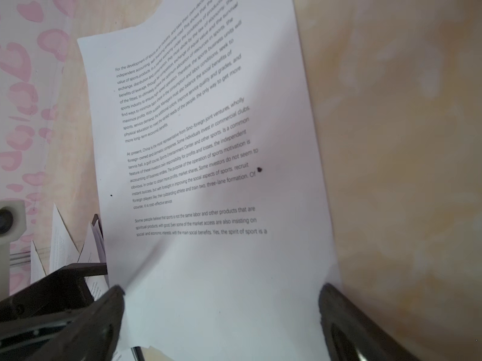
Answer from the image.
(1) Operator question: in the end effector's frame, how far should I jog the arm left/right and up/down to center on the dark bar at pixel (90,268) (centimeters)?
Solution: Left by 12.5 cm, then down by 7.1 cm.
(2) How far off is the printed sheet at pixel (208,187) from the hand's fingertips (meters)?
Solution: 0.069 m.
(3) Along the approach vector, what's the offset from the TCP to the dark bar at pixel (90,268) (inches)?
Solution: 3.1 in.
